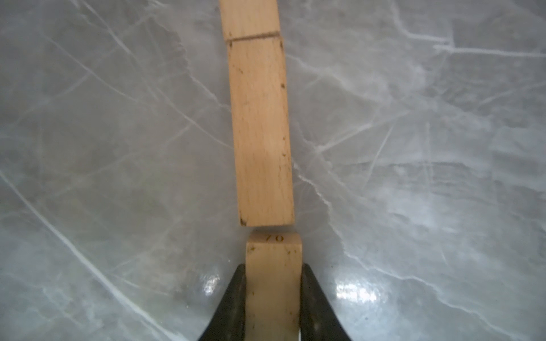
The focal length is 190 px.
Operator: distance from camera to the plain light-wood flat plank seen at (x=273, y=251)?
Robot: Its depth is about 8 cm.
Operator: The gripper should point straight at the plain light-wood flat plank seen at (x=273, y=251). How far must it move in each in-plane direction?
Robot: About 0 cm to the right and 2 cm up.
